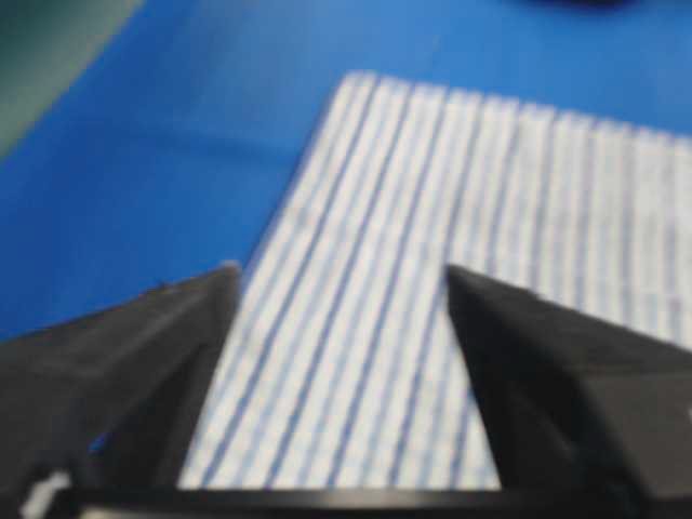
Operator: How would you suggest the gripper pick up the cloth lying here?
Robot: Pinch an edge or corner and lift gently
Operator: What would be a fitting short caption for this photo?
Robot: Gripper poised above a striped cloth
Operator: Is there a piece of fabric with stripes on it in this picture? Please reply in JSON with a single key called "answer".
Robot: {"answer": "yes"}
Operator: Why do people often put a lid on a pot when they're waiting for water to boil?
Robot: A lid keeps heat and steam in, so the water boils sooner.
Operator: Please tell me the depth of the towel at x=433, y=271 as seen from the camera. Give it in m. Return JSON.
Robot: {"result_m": 0.407}
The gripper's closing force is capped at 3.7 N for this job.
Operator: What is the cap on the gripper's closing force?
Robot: The closing force is capped at 3.7 N.
